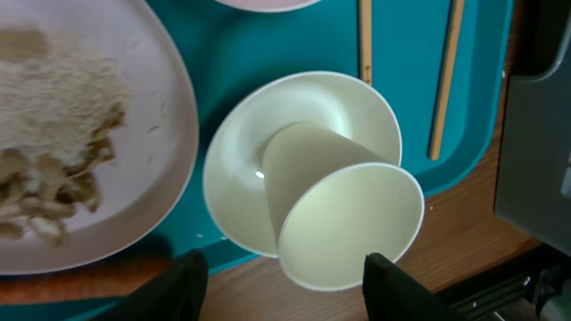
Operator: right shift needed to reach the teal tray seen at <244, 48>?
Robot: no
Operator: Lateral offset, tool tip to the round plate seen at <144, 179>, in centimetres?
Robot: left: 9.1 centimetres
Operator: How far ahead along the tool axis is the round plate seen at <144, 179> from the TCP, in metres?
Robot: around 0.090 metres
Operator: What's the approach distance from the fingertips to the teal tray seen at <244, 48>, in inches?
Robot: around 4.5 inches
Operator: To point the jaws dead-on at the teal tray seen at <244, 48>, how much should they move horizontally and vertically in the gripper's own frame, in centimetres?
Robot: left: 2.4 centimetres, then up: 5.7 centimetres
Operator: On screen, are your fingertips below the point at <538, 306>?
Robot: no
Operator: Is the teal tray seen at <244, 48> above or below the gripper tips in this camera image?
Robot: above
